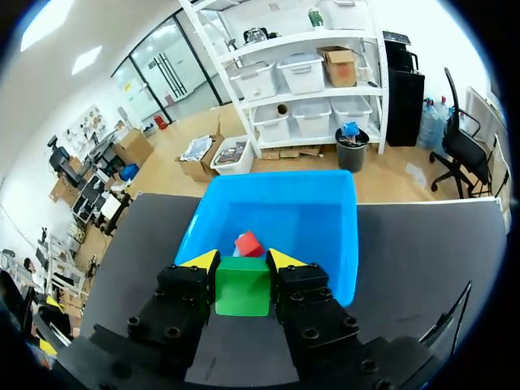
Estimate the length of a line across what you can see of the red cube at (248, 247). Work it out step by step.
Actual span ≈ 3.0 cm
Endpoints: (240, 253), (258, 240)
Apparent span = √((258 - 240)² + (253 - 240)²) = 22 px
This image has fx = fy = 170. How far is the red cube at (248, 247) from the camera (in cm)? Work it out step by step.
Depth = focal length · actual span / apparent span = 170 · 3.0 / 22 = 23.2 cm
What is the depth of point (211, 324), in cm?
19.3
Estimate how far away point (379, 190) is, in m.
0.954
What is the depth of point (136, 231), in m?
0.395
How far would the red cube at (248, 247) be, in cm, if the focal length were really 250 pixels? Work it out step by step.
Depth = focal length · actual span / apparent span = 250 · 3.0 / 22 = 34.1 cm
